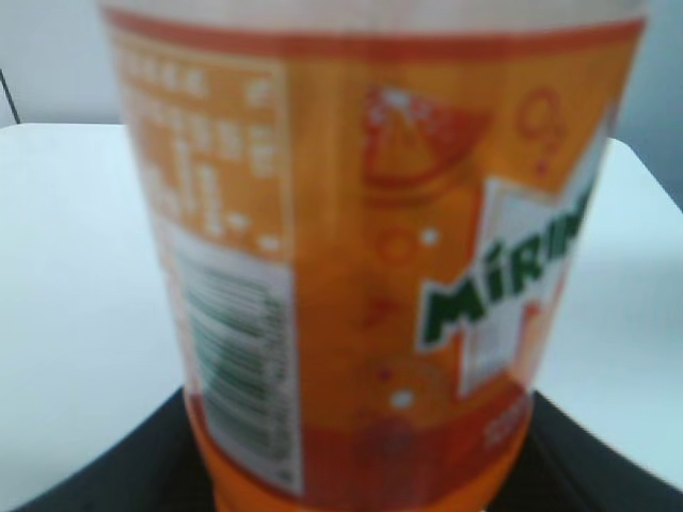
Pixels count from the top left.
Q: What's the depth of point x=34, y=294 in this frame? (in inches)
A: 11.8 inches
Q: Which is at less depth: point x=602, y=197 or point x=161, y=362?
A: point x=161, y=362
Q: Is point x=97, y=57 in excess of 9.1 inches from the lens? Yes or no?
A: yes
Q: Point x=672, y=86 and point x=625, y=314: which one is nearer to the camera?
A: point x=625, y=314
Q: Distance of point x=79, y=251 relative to point x=602, y=197? (in inches)
A: 13.6 inches
